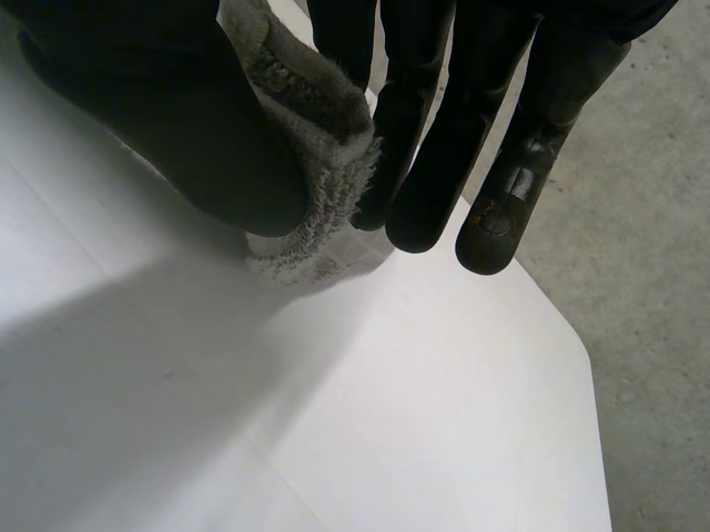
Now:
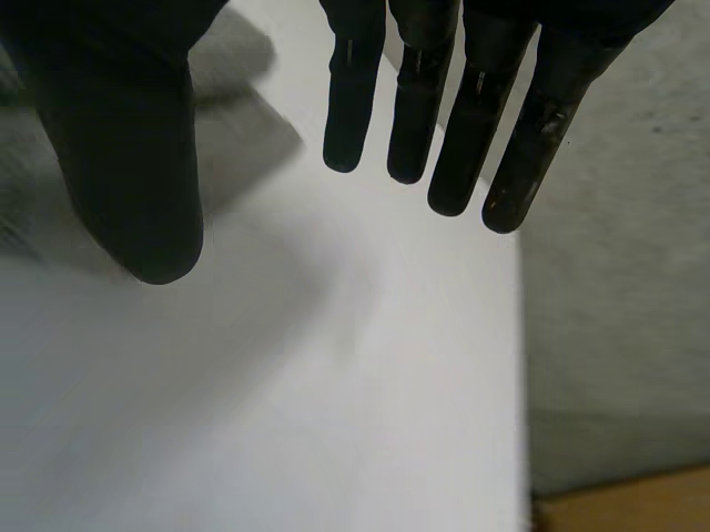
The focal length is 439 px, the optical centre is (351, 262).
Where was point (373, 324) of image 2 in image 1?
[481, 517]
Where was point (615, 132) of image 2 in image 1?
[689, 268]
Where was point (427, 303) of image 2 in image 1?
[523, 478]
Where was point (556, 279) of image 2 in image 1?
[632, 403]
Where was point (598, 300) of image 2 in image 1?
[680, 428]
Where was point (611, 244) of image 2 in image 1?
[691, 373]
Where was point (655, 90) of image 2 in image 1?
out of view
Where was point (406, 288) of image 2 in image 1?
[505, 468]
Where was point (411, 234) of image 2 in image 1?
[502, 402]
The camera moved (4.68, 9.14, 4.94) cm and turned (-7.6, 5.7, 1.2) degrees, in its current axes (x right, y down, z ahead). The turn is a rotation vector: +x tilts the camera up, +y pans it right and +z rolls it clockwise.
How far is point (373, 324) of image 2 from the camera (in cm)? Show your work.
Match in image 1: (481, 517)
Lens distortion: small
With the camera's turn undone = (481, 517) rotated by (7.6, -5.7, -1.2) degrees = (432, 437)
Parallax in y = 437 - 324 = 113 px
Pixels from centre = 437 - 262 = 175 px
Depth = (focal length · move down - pixels from centre · move ahead) / parallax = (439 · 9.14 - 175 · 4.94) / 113 = (4012.46 - 864.5) / 113 = 3147.96 / 113 = 27.9 cm
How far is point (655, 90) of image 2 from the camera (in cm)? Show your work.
Match in image 1: out of view, so can't triangulate
Depth by eye ≈ 53.8 cm
